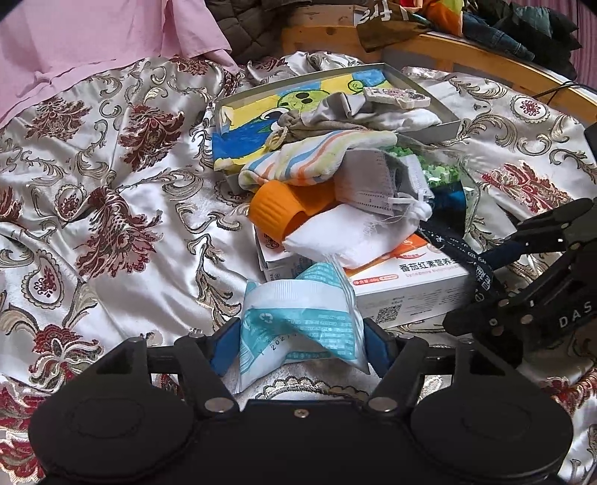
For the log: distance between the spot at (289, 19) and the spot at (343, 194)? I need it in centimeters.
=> 78.2
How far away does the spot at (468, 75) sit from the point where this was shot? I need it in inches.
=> 15.3
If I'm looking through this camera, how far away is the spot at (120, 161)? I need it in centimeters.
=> 37.6
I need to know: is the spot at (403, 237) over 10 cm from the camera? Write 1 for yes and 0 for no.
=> 1
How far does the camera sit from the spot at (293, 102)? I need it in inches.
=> 18.6
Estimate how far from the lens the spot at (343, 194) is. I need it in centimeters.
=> 23.8
